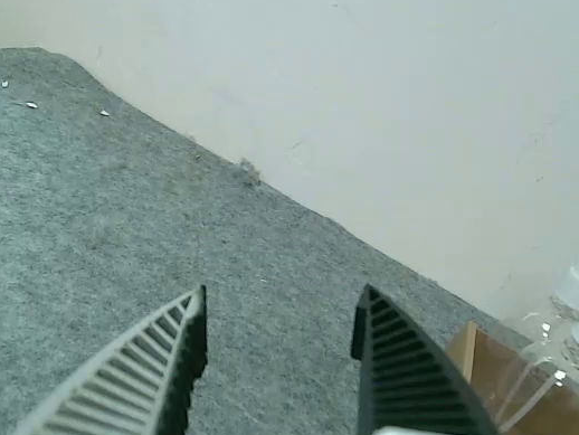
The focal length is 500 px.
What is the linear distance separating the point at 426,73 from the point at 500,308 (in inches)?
8.86

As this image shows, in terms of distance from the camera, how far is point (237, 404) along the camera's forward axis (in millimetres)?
277

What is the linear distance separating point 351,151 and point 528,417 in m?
0.266

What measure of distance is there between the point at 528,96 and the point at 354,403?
271 mm

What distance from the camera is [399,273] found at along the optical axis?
474 millimetres

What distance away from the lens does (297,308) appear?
1.204 feet

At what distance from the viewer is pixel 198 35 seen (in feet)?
1.586

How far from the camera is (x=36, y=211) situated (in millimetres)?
340

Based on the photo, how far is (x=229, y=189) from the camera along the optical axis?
471mm

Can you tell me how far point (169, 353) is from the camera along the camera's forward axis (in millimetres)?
102

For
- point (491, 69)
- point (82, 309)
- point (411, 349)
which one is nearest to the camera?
point (411, 349)

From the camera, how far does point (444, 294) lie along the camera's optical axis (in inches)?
18.84

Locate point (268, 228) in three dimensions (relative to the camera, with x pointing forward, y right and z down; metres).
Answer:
(0.443, -0.018, 0.010)

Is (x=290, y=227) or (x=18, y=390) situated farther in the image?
(x=290, y=227)

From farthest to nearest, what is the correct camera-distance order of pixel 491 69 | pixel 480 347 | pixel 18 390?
pixel 491 69 → pixel 480 347 → pixel 18 390

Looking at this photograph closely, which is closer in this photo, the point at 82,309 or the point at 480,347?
the point at 82,309

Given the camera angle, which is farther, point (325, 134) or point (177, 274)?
point (325, 134)

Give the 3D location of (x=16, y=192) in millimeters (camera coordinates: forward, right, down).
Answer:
(349, -193, -17)

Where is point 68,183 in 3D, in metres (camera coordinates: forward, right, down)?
(0.380, -0.170, -0.026)

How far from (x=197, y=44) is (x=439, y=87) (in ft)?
0.756

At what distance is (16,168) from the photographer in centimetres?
37.1

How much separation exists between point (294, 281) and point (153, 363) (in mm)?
297

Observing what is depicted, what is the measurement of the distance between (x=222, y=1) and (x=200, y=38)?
4.1 centimetres
